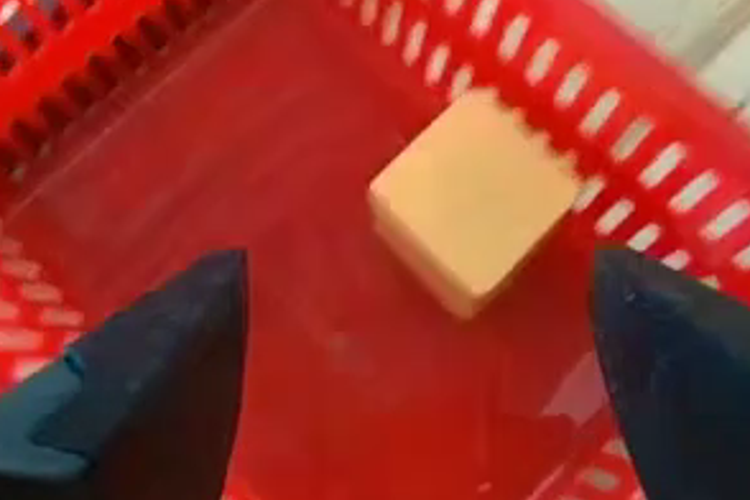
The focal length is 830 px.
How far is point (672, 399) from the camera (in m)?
0.085
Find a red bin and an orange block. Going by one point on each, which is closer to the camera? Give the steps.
Red bin: at (47, 62), depth ≈ 17.3 cm
Orange block: at (475, 200), depth ≈ 15.0 cm
Comparison: 15.0 < 17.3
Answer: orange block
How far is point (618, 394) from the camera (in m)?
0.097
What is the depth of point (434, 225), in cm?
14.9
